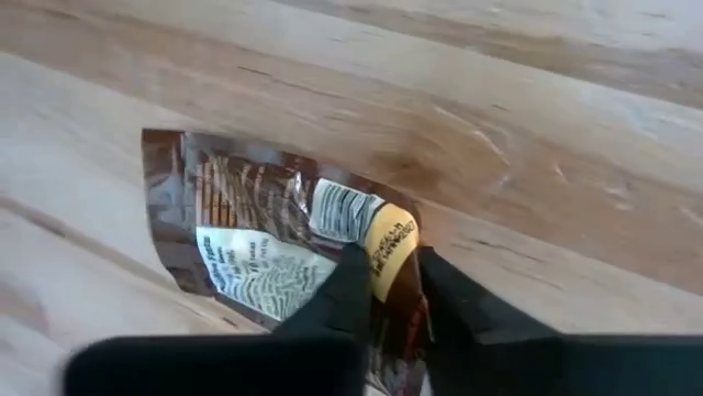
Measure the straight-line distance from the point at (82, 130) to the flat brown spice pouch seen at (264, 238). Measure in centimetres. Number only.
9.5

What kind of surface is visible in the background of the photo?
The background is a light wooden surface with visible grain.

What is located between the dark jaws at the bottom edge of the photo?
Part of a brown printed packet is between the dark jaws.

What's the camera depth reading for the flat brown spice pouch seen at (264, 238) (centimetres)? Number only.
12.4

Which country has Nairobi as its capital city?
Nairobi is the capital city of Kenya.

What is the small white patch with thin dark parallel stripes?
A barcode

